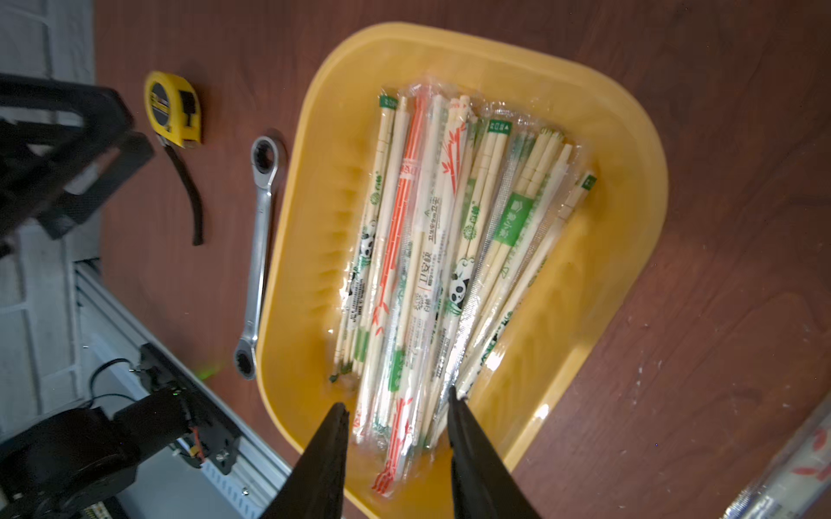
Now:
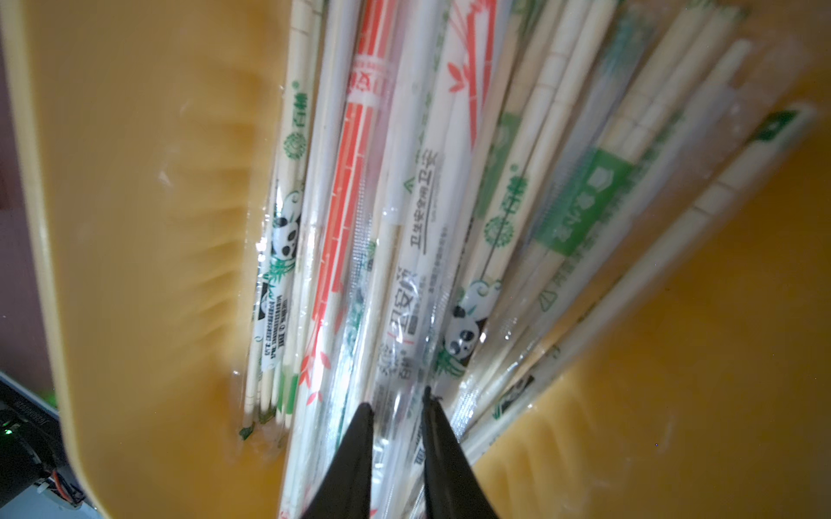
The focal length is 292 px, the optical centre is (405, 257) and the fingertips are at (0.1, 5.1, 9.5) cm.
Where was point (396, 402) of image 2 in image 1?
[422, 325]
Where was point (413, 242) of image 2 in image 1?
[430, 238]
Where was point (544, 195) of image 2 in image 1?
[492, 215]
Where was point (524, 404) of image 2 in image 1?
[502, 336]
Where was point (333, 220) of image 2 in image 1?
[391, 232]
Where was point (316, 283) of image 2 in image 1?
[382, 266]
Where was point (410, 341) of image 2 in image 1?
[429, 289]
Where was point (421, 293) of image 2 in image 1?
[434, 263]
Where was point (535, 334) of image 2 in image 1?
[500, 292]
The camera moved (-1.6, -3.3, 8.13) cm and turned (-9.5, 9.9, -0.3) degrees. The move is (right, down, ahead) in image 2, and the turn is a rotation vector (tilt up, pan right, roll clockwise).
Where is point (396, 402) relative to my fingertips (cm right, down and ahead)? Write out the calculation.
Same point in image 1: (422, 325)
Lens distortion: small
Without the rotation = (422, 325) rotated by (9.5, -9.9, 0.3) degrees = (371, 275)
Disparity in y = 275 − 402 = -127 px
Pixels from centre = 275 − 257 = 18 px
Depth = (focal length × move down − pixels from centre × move ahead) ÷ disparity = (292 × (-3.3) − 18 × 8.13) ÷ (-127) = (-963.6 − 146.34) ÷ (-127) = -1109.94 ÷ (-127) = 8.7 cm
Right of the camera ≈ -0.3 cm
Down from the camera ≈ 4.1 cm
Offset = (right, down, depth) − fingertips = (-0.3, 4.1, 8.7) − (0.1, 5.1, 9.5) = (-0.4, -1.0, -0.8) cm
Is that point where the fingertips would close? maybe
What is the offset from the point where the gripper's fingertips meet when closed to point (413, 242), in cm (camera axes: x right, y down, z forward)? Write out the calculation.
Same point in image 1: (430, 238)
Lens distortion: small
Without the rotation = (430, 238) rotated by (9.5, -9.9, 0.3) degrees = (380, 188)
Disparity in y = 188 − 242 = -54 px
Pixels from centre = 188 − 257 = -69 px
Depth = (focal length × move down − pixels from centre × move ahead) ÷ disparity = (292 × (-3.3) − (-69) × 8.13) ÷ (-54) = (-963.6 − (-560.97)) ÷ (-54) = -402.63 ÷ (-54) = 7.5 cm
Right of the camera = (x − centre x) × depth ÷ focal length = (413 − 405) × 7.5 ÷ 292 = 0.2 cm
Down from the camera = (y − centre y) × depth ÷ focal length = (242 − 257) × 7.5 ÷ 292 = -0.4 cm
Offset = (right, down, depth) − fingertips = (0.2, -0.4, 7.5) − (0.1, 5.1, 9.5) = (0.1, -5.5, -2.0) cm
Is that point where the fingertips would close? no
